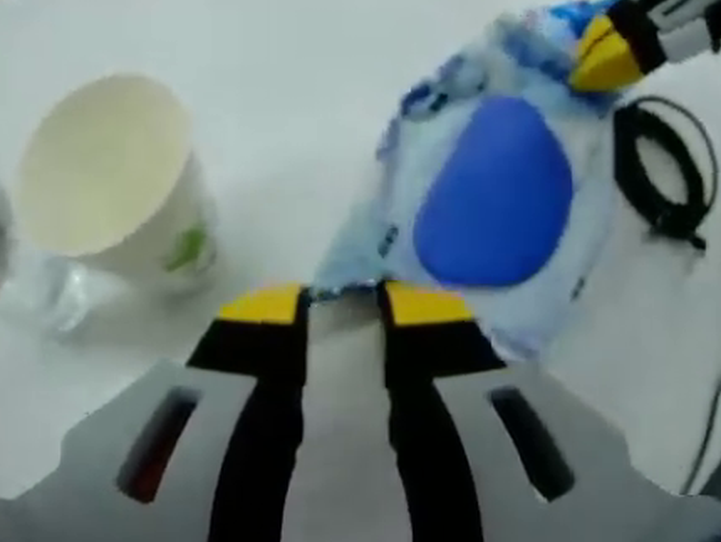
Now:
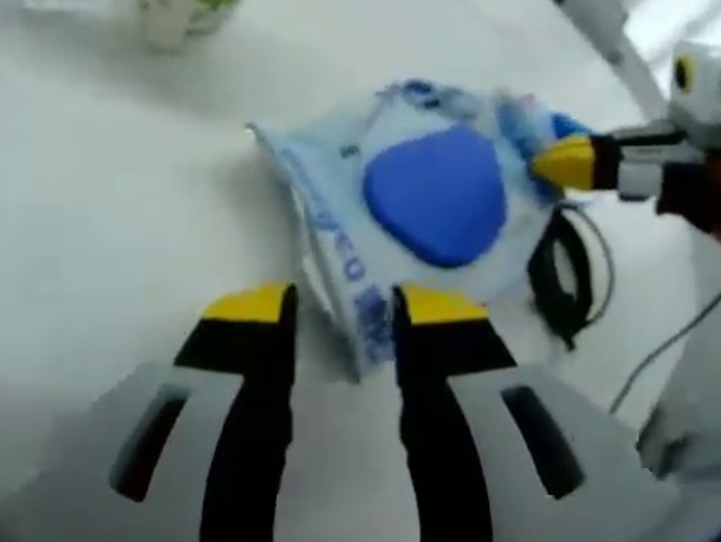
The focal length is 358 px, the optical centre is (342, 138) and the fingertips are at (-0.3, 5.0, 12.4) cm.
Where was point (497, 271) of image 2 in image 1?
[584, 231]
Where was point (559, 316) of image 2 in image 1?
[677, 221]
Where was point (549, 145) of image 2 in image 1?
[575, 51]
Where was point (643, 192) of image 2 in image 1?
[695, 49]
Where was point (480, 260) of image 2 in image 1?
[564, 236]
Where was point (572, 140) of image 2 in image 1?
[594, 30]
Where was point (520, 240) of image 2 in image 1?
[598, 176]
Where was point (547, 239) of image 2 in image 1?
[623, 149]
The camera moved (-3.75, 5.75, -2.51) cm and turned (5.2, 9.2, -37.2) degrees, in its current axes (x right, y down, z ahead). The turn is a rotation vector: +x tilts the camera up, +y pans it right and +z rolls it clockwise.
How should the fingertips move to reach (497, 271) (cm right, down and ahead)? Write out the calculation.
Match in image 1: (584, 231)
Lens distortion: too large to triangulate
Depth ~ 17.9 cm
Right of the camera ~ 8.8 cm
Down from the camera ~ 7.5 cm
From the fingertips = (right, down, depth) - fingertips = (8.8, 7.5, 17.9) - (-0.3, 5.0, 12.4) = (9.1, 2.5, 5.5) cm
Is that point where the fingertips would close? no
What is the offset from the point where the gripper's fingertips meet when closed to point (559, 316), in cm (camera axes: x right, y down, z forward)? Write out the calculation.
Match in image 1: (677, 221)
Lens distortion: too large to triangulate
Depth ~ 18.6 cm
Right of the camera ~ 14.6 cm
Down from the camera ~ 12.0 cm
From the fingertips = (right, down, depth) - fingertips = (14.6, 12.0, 18.6) - (-0.3, 5.0, 12.4) = (14.9, 7.0, 6.2) cm
Is that point where the fingertips would close? no
